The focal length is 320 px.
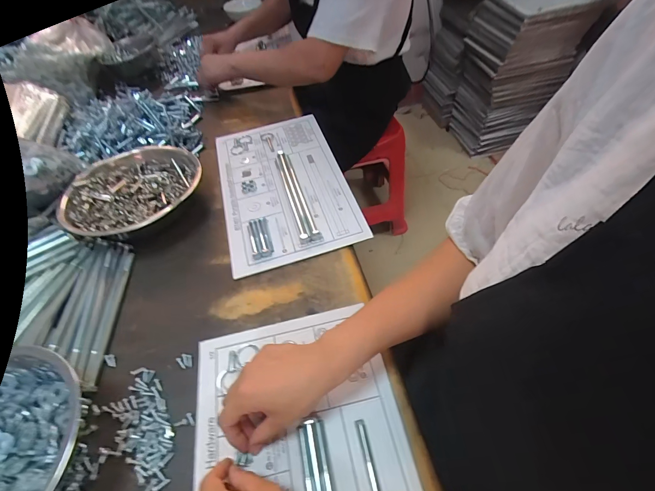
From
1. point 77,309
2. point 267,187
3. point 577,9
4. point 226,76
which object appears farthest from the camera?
point 577,9

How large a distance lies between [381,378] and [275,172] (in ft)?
1.38

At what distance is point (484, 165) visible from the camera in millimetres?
1722

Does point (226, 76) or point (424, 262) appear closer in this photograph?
point (424, 262)

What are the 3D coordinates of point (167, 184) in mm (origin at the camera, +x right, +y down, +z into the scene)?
(-279, -106, 554)

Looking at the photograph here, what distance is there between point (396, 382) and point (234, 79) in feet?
2.58

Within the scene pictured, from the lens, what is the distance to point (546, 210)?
212 millimetres

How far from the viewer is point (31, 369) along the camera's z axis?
363 mm

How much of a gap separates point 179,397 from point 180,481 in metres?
0.08

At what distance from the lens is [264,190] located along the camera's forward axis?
0.59 meters

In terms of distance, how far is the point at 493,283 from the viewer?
0.810ft

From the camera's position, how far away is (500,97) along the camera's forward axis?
1515 mm

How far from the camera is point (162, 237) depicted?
0.54 m

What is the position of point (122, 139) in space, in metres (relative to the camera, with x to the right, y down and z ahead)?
(-0.422, -0.219, 0.656)

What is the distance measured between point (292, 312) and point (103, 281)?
29.6 cm

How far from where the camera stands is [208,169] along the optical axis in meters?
0.64

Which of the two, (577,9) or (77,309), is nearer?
(77,309)

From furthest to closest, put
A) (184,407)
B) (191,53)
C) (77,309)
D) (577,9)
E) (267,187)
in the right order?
(577,9) → (191,53) → (267,187) → (77,309) → (184,407)

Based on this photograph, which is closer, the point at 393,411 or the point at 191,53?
the point at 393,411

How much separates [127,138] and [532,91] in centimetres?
172.7

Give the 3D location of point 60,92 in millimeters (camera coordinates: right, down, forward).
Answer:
(-688, -394, 819)

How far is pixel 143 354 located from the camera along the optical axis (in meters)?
0.42

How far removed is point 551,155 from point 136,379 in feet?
1.62
